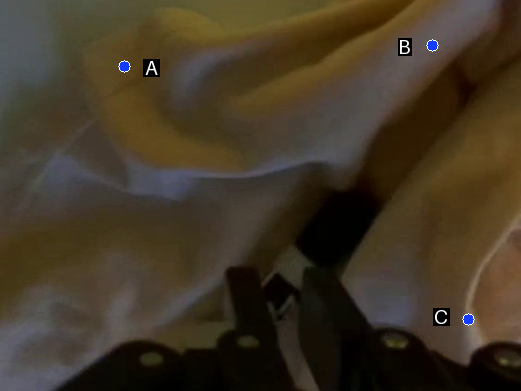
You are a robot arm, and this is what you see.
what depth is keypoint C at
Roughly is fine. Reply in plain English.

Along the camera's viewing axis, keypoint C is 8 inches out.

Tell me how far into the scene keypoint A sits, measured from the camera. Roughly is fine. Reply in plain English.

Keypoint A lies at roughly 10 inches from the camera.

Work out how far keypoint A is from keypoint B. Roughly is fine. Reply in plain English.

The vector from keypoint A to keypoint B has a length of 4 inches.

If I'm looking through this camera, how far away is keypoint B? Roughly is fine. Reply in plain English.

Keypoint B has a depth from the camera of 8 inches.

